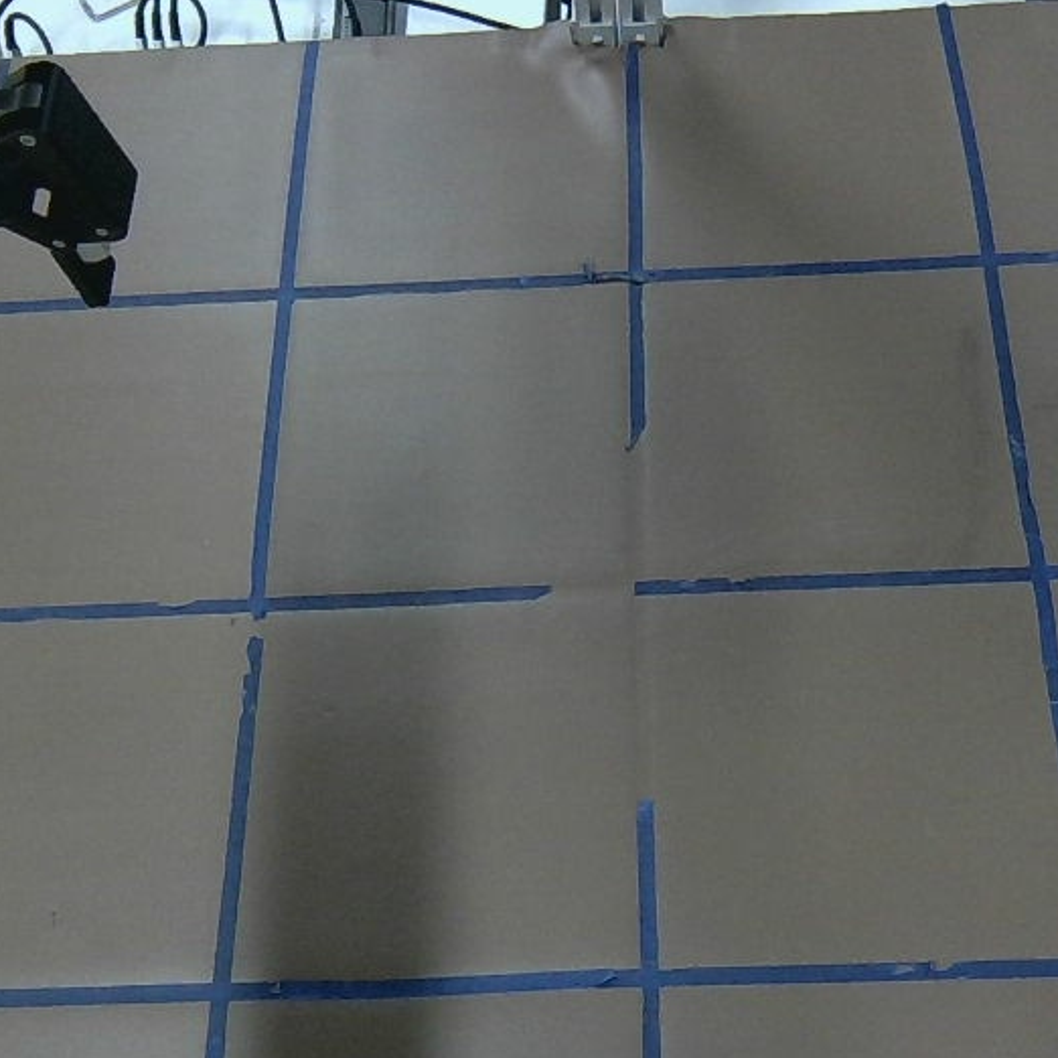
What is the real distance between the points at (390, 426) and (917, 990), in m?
0.487
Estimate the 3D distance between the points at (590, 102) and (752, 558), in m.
0.390
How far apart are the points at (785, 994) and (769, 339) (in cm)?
43.0
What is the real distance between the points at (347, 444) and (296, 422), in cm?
3.9
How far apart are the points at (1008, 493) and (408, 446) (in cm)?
39.0
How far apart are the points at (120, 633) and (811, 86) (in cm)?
62.6
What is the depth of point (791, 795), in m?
0.827
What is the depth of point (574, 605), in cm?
88.2
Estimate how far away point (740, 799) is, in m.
0.828
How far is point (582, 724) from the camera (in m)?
0.851
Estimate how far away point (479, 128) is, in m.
1.043
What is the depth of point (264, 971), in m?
0.799
